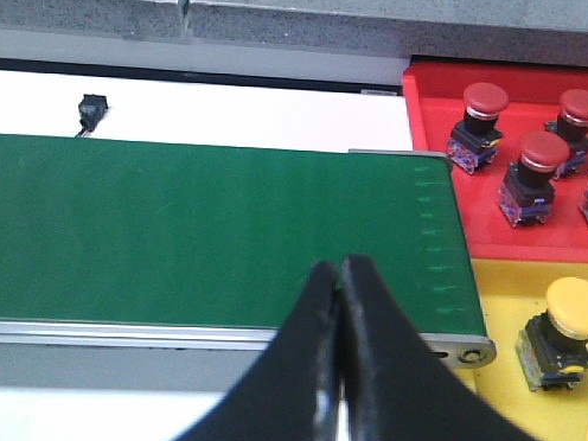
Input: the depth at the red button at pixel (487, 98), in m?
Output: 0.486
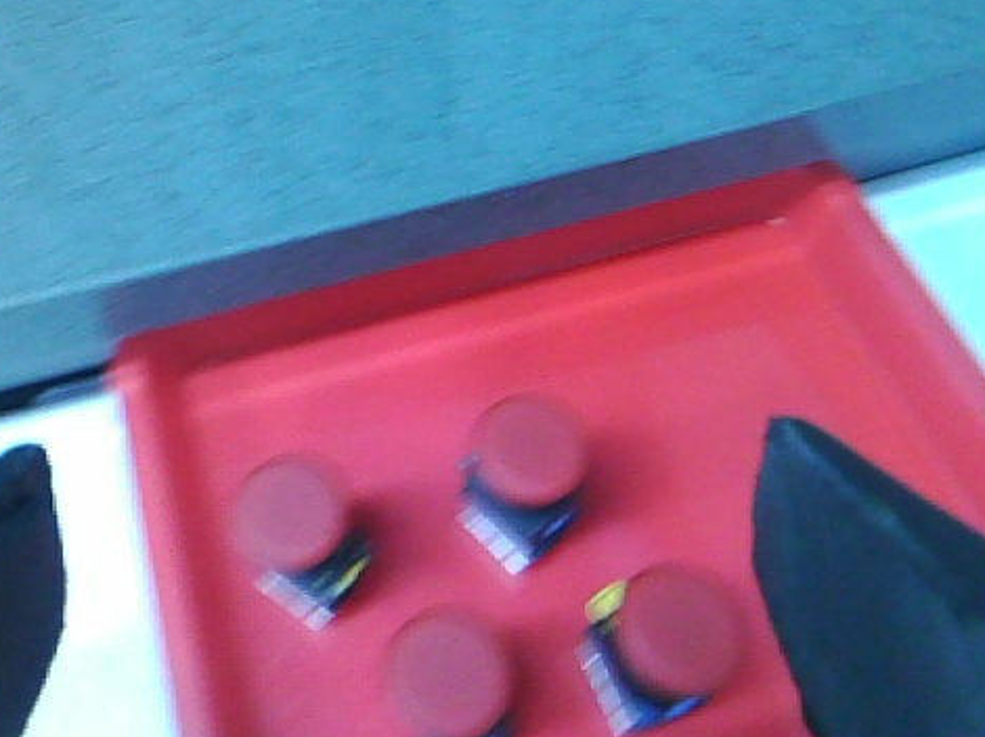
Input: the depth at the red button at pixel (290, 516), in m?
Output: 0.331
